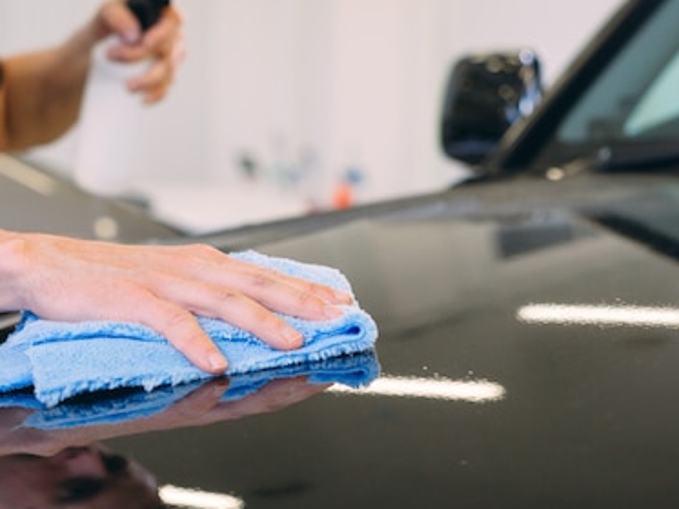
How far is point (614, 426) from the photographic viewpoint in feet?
2.37

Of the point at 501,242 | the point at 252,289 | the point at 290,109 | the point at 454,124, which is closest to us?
the point at 252,289

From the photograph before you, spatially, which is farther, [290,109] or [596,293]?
[290,109]

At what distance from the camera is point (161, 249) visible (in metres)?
1.03

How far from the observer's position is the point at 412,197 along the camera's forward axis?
5.00 feet

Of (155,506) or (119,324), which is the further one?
(119,324)

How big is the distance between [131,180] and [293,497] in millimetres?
4865

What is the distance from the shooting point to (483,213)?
137 cm

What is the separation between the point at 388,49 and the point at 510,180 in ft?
15.5

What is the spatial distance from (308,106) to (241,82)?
36 cm

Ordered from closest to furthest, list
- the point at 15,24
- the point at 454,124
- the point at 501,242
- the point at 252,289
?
1. the point at 252,289
2. the point at 501,242
3. the point at 454,124
4. the point at 15,24

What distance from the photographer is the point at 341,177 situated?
238 inches

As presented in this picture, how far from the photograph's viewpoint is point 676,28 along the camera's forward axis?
1.76 meters

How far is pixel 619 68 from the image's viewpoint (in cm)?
176

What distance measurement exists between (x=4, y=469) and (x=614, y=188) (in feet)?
2.79

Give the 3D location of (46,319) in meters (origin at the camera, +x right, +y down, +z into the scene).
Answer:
(-0.21, 0.05, 0.97)

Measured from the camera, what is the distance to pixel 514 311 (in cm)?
96

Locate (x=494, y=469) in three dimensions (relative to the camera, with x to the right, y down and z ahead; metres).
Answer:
(0.07, 0.10, 0.67)

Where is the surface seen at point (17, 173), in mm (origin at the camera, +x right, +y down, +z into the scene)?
(-534, -134, 2294)

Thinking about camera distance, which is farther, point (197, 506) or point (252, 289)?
point (252, 289)

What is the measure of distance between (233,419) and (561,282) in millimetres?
340

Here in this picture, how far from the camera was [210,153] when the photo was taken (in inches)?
228

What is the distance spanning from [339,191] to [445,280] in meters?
4.25
